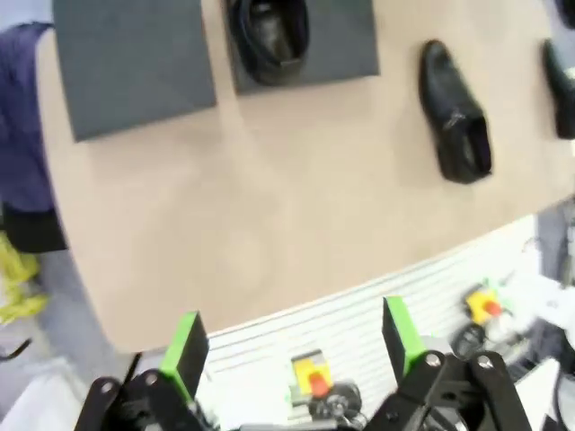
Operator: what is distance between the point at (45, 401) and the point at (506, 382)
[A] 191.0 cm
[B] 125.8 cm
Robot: [A] 191.0 cm
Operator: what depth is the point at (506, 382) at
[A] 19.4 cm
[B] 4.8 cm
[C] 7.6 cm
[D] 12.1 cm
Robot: [C] 7.6 cm
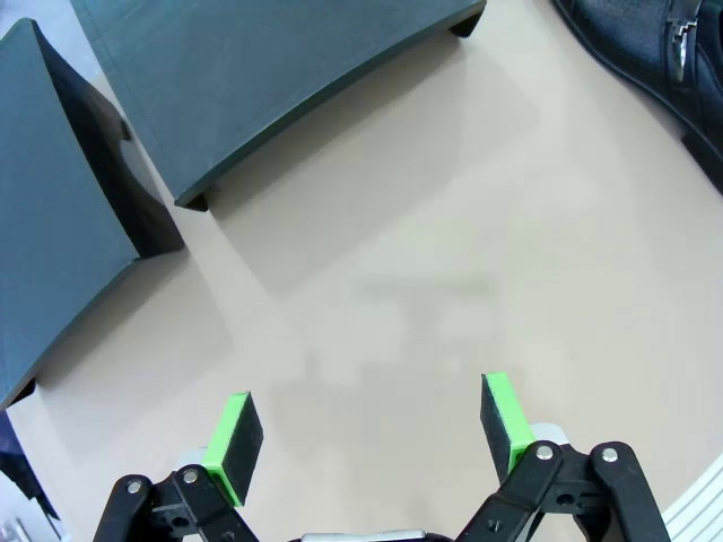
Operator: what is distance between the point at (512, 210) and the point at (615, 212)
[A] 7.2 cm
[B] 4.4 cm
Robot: [A] 7.2 cm
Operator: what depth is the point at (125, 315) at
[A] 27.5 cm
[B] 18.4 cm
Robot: [A] 27.5 cm
